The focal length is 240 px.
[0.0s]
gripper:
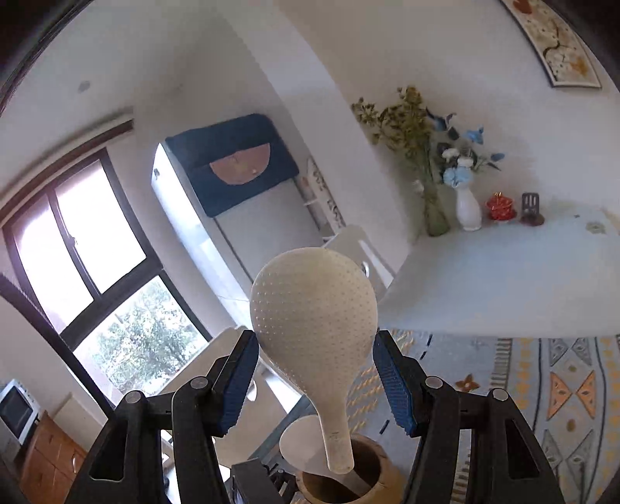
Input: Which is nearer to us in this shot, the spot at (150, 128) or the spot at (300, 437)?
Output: spot at (300, 437)
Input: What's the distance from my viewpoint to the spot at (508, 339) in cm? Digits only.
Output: 30.3
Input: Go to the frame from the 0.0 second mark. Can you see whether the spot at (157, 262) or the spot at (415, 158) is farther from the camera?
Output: spot at (157, 262)
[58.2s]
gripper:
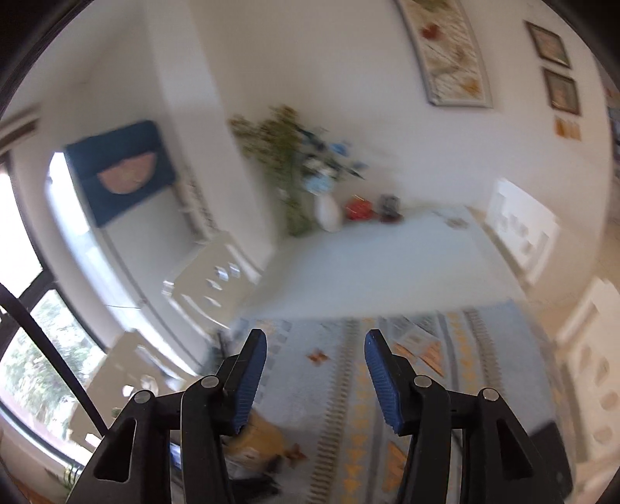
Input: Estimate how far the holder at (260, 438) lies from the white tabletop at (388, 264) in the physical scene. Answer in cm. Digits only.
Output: 53.4
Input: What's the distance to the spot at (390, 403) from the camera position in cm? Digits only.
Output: 7.0
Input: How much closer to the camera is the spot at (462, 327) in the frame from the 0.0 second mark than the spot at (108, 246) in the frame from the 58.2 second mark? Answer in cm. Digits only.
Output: 30.5
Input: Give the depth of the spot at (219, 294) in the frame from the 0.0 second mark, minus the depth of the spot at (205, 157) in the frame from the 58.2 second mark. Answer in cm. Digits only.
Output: 51.7
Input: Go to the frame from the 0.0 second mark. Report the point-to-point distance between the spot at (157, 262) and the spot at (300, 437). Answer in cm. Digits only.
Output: 146.7
